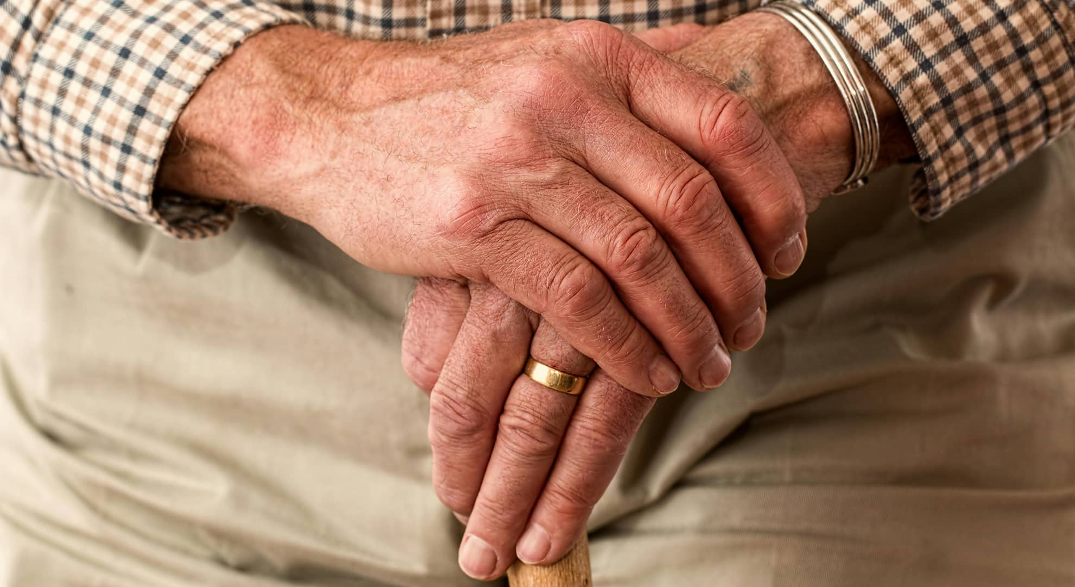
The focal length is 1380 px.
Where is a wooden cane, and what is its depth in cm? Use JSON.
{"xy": [556, 571], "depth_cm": 46.5}
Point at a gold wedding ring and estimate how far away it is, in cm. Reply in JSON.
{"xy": [554, 377], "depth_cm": 44.8}
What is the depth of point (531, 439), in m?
0.450
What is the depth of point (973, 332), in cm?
52.9
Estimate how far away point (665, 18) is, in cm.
50.2
